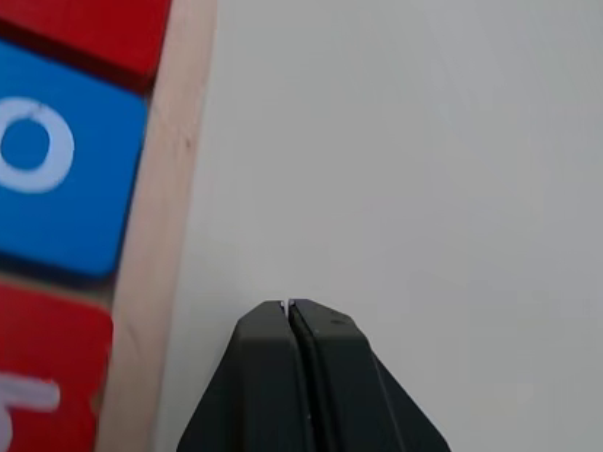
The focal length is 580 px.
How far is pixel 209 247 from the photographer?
106mm

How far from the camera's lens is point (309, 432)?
6.4 cm

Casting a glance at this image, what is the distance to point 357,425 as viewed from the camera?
63 mm

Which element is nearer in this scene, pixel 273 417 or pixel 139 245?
pixel 273 417

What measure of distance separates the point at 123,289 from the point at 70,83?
3.5 centimetres

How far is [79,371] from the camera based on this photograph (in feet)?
0.246

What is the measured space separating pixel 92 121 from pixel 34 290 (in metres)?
0.029

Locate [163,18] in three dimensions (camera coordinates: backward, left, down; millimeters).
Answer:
(-107, 26, -38)

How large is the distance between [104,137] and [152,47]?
0.83 inches

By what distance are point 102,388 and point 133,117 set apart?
0.046 m

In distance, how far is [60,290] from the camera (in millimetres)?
83

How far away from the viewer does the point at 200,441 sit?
0.066 meters

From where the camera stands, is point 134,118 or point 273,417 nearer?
point 273,417

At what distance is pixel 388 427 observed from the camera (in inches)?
2.54

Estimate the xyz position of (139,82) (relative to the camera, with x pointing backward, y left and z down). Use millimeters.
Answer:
(-101, 29, -25)

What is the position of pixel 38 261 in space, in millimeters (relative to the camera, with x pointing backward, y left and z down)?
(-80, 38, 5)

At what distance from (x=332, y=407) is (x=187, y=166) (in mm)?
58

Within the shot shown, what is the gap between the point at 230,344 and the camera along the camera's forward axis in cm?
8.1

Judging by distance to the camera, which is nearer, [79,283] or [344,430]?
[344,430]

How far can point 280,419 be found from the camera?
6.3cm

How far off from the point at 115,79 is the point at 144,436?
2.38 inches
